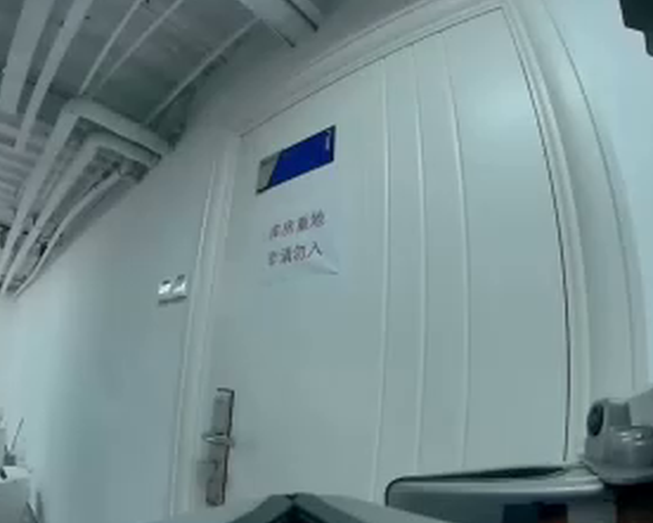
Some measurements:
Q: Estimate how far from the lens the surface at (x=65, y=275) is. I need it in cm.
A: 246.3 centimetres
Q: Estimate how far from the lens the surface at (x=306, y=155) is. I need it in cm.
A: 100.0 centimetres
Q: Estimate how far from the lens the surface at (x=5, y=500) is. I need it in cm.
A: 157.7 centimetres
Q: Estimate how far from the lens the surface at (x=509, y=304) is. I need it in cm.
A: 57.9 centimetres
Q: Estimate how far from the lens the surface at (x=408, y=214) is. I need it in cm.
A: 75.4 centimetres
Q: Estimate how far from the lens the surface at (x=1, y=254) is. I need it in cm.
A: 296.0 centimetres
